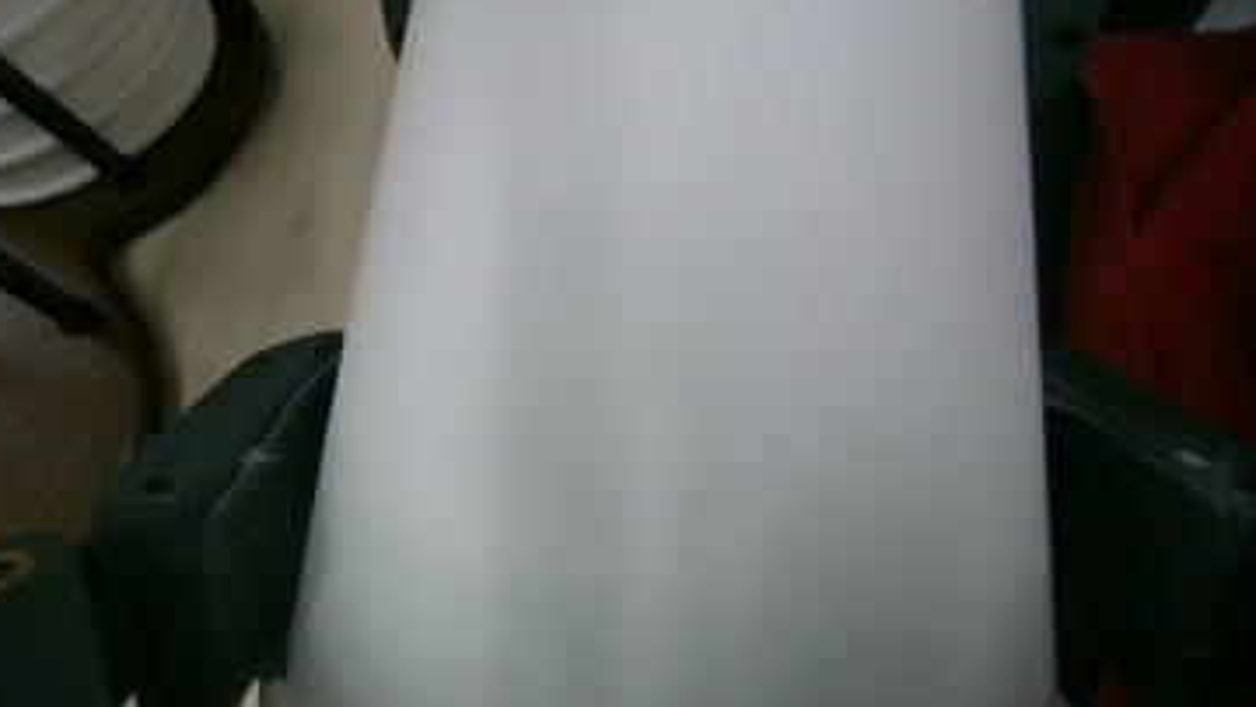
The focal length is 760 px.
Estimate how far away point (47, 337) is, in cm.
16.9
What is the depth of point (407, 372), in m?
0.06
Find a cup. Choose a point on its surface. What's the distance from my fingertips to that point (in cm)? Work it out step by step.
Where the fingertips would meet: pixel (646, 372), depth ≈ 11.4 cm
Cup: pixel (697, 337), depth ≈ 5.4 cm
Ahead = object depth - fingertip depth = 5.4 - 11.4 = -6.0 cm
Right of the fingertips ≈ -0.1 cm
Down from the fingertips ≈ -0.6 cm
Straight-line distance = sqrt(ahead^2 + right^2 + down^2) = sqrt((-6.0)^2 + (-0.1)^2 + (-0.6)^2) = 6.0 cm
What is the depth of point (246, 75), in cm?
19.7
